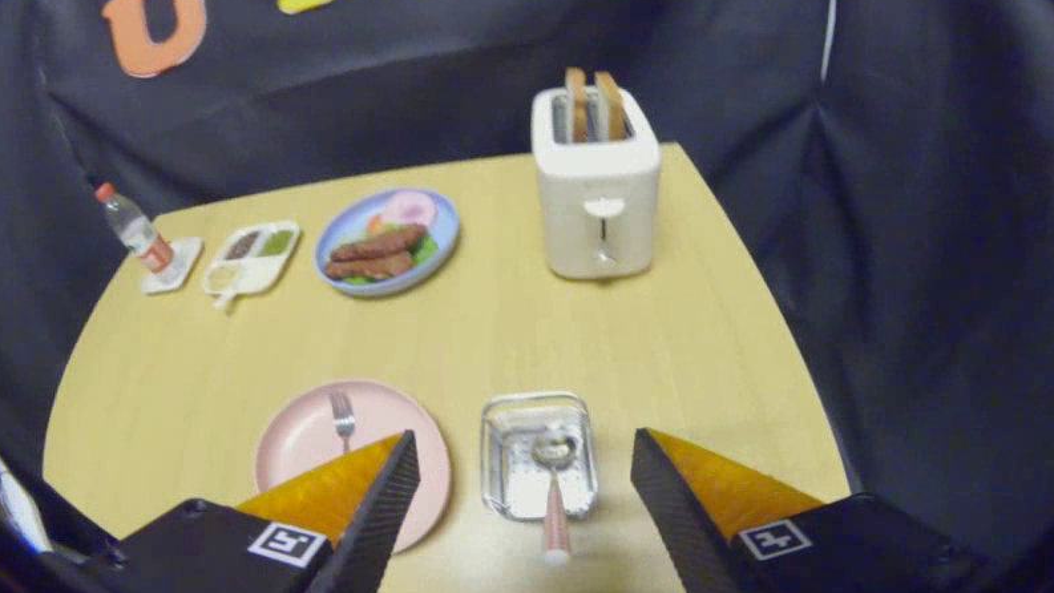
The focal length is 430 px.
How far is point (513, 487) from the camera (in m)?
0.30
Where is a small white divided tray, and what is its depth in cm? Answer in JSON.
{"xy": [250, 259], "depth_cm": 53.9}
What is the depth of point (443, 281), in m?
0.52
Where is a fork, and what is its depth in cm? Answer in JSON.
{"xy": [343, 416], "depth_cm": 36.6}
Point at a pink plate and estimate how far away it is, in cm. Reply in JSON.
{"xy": [297, 442], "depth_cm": 34.0}
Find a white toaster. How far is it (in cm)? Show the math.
Pixel: (597, 184)
Edges: (538, 183), (657, 183)
Size in pixels = 657 − 538 = 119 px
Actual size ≈ 11.3 cm
Depth = focal length × actual size ÷ size in pixels = 430 × 11.3 ÷ 119 = 40.8 cm
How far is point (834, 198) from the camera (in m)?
0.72
